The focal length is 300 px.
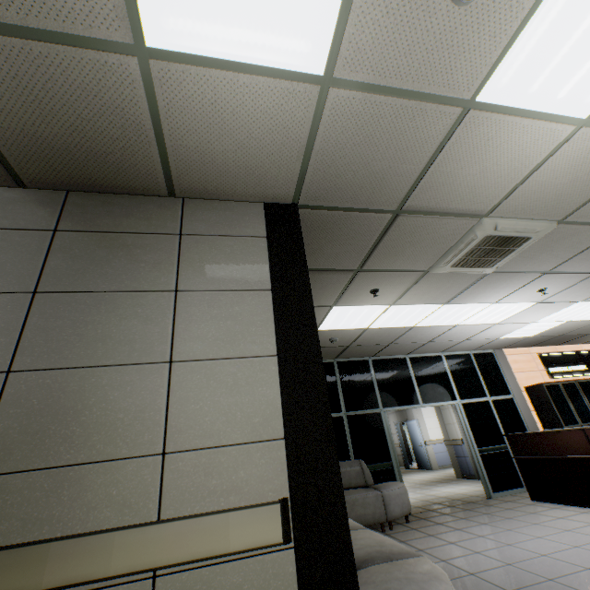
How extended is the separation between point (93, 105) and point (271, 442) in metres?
2.19

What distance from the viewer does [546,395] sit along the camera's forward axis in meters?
7.41

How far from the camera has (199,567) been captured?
53.6 inches

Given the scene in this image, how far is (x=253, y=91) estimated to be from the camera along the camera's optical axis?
1.74m

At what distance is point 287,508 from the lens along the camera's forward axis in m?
1.50

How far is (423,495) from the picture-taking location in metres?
7.70

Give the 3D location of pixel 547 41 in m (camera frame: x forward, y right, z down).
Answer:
(1.69, 1.44, -1.45)

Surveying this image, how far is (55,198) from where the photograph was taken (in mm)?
2158

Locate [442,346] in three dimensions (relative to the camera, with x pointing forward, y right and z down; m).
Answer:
(7.39, 3.69, 1.28)

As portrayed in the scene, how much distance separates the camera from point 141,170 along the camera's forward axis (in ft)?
6.92

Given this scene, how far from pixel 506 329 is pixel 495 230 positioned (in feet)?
15.5

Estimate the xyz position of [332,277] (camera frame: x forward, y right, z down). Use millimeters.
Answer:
(3771, 477, -218)

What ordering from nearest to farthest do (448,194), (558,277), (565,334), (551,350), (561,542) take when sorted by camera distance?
(448,194) → (561,542) → (558,277) → (565,334) → (551,350)

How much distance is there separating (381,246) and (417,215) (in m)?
0.52

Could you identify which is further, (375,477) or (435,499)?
(435,499)

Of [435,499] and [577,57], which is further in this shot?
[435,499]

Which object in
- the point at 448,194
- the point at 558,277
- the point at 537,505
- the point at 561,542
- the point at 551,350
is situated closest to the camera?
the point at 448,194

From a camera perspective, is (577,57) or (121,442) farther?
(577,57)

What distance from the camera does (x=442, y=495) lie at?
7.40 m

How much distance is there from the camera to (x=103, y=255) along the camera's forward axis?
79.3 inches

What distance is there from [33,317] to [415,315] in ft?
16.9

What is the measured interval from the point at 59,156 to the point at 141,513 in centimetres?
220

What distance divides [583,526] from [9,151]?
24.8 feet
